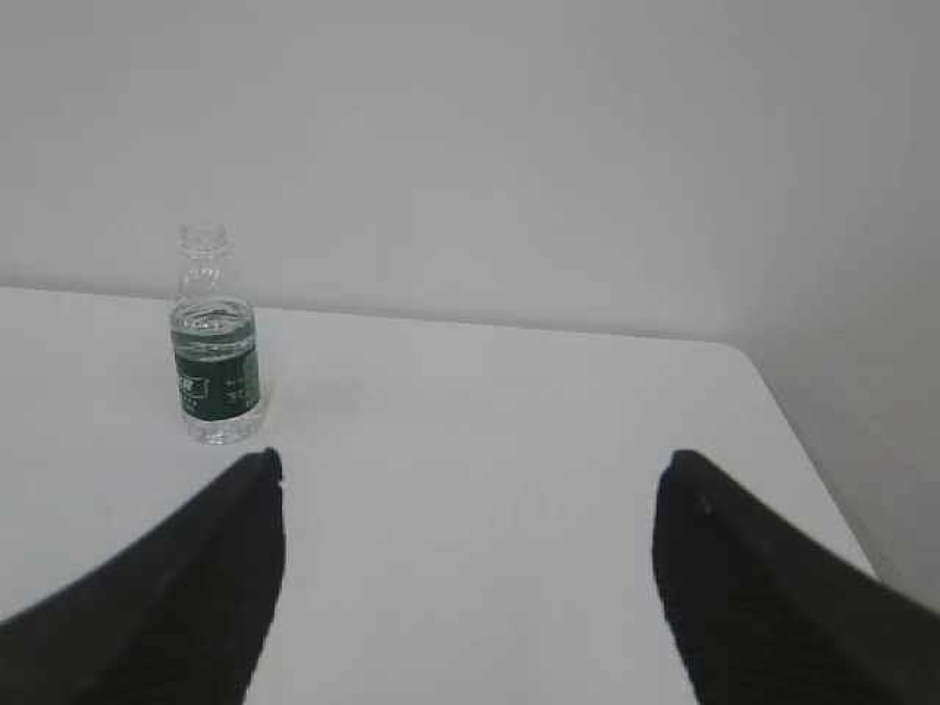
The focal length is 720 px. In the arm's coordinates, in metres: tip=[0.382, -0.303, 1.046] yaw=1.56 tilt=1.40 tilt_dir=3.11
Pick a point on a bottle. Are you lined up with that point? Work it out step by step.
Bottle: at (215, 342)
Going straight down, the gripper lands: below the image
Error right in the image ≈ -0.153 m
Error up in the image ≈ 0.343 m
Image right, in the arm's axes = (cos(yaw), sin(yaw)) = (cos(1.56), sin(1.56)) = (0.011, 1.000)
Image up, in the arm's axes = (-sin(yaw), cos(yaw)) = (-1.000, 0.011)
Move = error right * image right + error up * image up = -0.153 * (0.011, 1.000) + 0.343 * (-1.000, 0.011) = (-0.345, -0.149) m
Goal = tip + move = (0.382, -0.303) + (-0.345, -0.149) = (0.037, -0.452) m
Distance to move = sqrt((-0.345)^2 + (-0.149)^2) = 0.376 m
Lined up (within 0.02 m)? 0.376 >= 0.02, so no
